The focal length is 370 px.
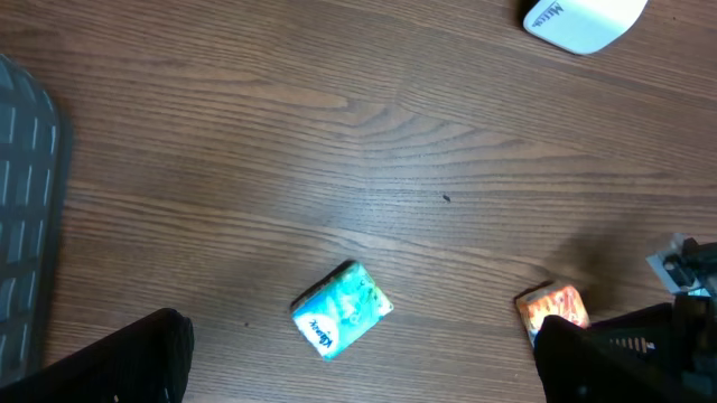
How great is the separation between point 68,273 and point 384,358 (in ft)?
0.930

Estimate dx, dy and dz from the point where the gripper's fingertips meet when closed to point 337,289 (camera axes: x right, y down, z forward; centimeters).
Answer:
(-1.8, 4.0, 21.5)

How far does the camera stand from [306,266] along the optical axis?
0.333 meters

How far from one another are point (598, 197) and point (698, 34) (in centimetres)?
23.2

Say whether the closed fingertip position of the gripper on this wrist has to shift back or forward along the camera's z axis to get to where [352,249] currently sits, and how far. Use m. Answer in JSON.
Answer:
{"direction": "forward", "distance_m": 0.245}

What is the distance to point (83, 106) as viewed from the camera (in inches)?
11.99

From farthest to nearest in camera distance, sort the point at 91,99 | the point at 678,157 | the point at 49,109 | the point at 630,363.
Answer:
the point at 678,157
the point at 91,99
the point at 49,109
the point at 630,363

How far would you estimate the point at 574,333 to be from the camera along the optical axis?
0.266 ft

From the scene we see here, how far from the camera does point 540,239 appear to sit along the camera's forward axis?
37.3cm

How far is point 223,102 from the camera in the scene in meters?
0.324

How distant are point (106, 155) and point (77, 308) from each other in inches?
5.14

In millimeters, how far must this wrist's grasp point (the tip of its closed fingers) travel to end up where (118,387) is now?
53

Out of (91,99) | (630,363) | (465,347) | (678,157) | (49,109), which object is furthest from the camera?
(678,157)

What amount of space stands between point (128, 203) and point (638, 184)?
511mm

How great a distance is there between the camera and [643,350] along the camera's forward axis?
12.47 inches

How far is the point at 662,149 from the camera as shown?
1.319 ft

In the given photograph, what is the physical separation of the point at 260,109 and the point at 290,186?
75 millimetres

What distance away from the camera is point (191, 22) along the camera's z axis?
1.053 feet

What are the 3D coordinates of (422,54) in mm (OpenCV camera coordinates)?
(62, -146, 357)

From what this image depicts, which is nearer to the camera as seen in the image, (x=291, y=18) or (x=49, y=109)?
(x=49, y=109)

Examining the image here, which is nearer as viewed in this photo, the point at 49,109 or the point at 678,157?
the point at 49,109

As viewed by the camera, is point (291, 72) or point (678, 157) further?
point (678, 157)

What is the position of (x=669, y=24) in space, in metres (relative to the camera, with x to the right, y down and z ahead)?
(0.350, -0.203, 0.408)

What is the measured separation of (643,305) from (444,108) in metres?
0.307

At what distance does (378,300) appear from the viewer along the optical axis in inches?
12.32

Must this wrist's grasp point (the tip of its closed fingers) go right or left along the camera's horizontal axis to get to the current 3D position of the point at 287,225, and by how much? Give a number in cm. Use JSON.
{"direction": "left", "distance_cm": 6.5}

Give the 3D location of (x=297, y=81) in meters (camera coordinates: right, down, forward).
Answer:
(-0.058, -0.112, 0.335)
